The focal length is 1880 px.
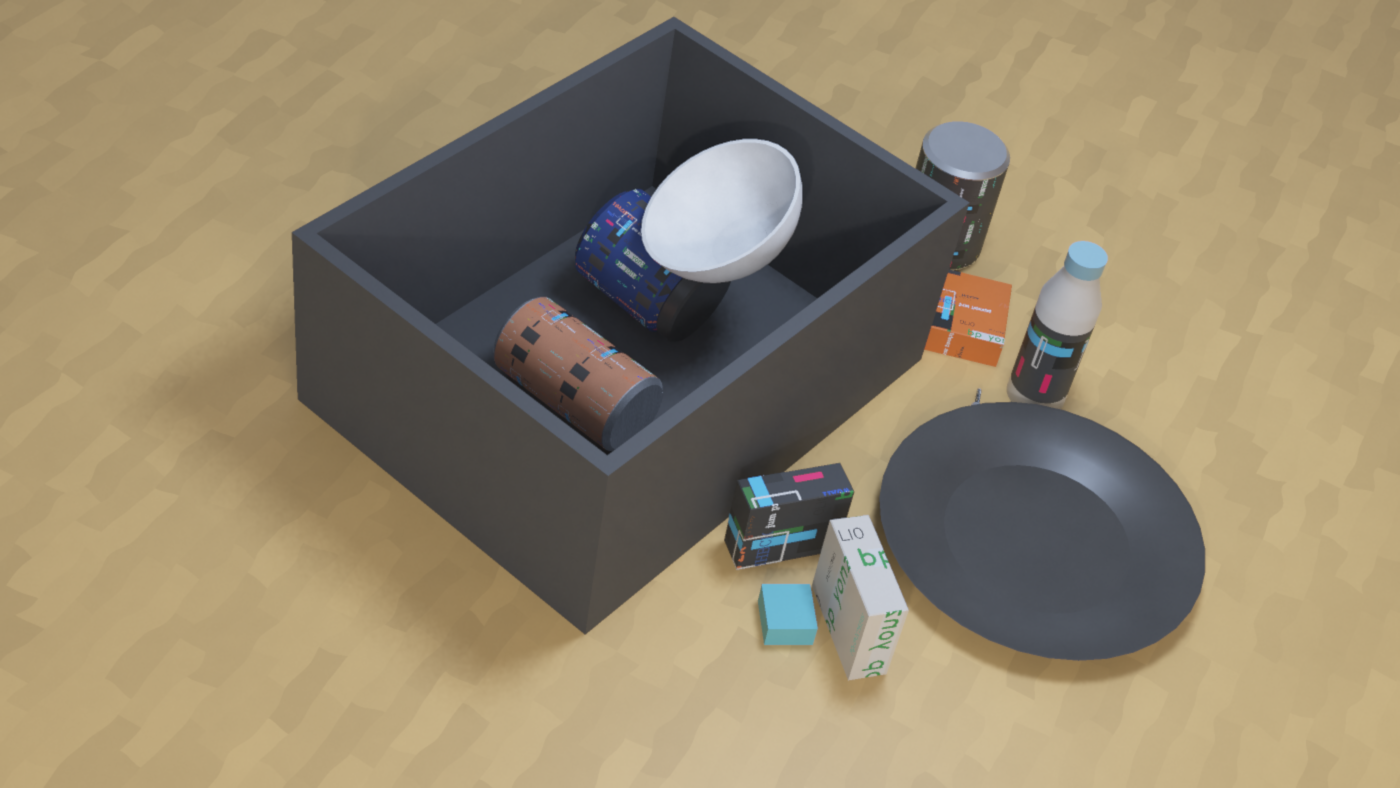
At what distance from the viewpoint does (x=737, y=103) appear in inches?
59.66

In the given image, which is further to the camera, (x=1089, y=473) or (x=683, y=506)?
(x=1089, y=473)

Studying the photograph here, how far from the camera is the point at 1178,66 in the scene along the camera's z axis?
187.5 centimetres

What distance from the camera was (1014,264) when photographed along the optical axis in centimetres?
163.6

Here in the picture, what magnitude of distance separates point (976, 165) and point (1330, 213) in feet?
1.34

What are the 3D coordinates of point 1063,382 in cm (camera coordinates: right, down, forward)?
(28.7, -0.9, 148.8)

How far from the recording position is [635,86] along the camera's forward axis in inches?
59.98

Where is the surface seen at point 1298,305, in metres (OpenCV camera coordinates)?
(0.524, -0.077, 1.648)

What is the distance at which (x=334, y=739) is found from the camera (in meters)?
1.23

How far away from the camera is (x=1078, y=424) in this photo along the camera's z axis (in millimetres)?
1486

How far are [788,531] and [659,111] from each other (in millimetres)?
416

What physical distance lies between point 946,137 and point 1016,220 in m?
0.15

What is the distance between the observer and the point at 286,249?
5.025 feet

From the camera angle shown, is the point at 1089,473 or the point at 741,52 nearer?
the point at 1089,473

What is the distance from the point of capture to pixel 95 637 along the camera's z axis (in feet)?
4.12

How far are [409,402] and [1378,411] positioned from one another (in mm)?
810
